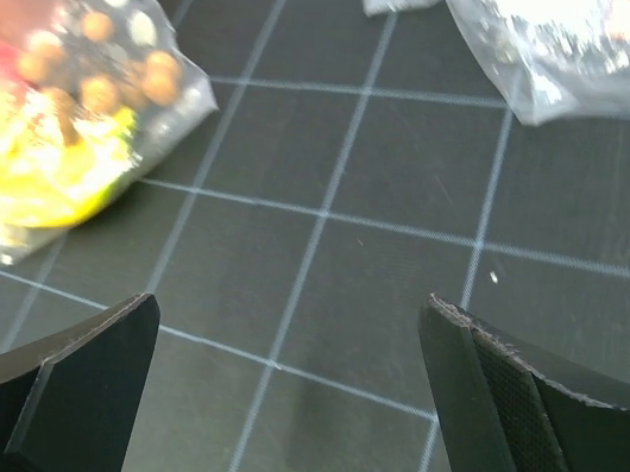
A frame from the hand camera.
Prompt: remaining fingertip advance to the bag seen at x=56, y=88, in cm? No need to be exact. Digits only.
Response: 22

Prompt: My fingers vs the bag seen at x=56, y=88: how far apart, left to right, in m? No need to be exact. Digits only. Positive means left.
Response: +0.17

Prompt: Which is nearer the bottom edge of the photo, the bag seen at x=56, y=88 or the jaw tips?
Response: the jaw tips

